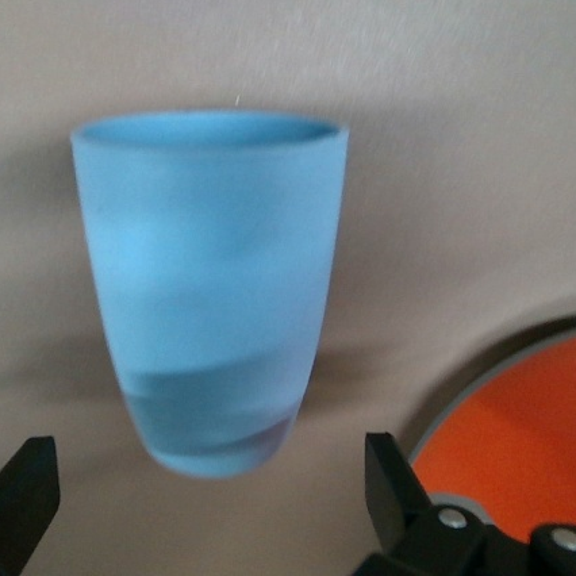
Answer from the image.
Seen from behind a backlit sign showing this photo, does the orange can at (569, 441) appear to the left or right of the cup at (208, 291)? -> left
In the camera view, does sliding the cup at (208, 291) away from the orange can at (569, 441) mean moving it right or left? -> left
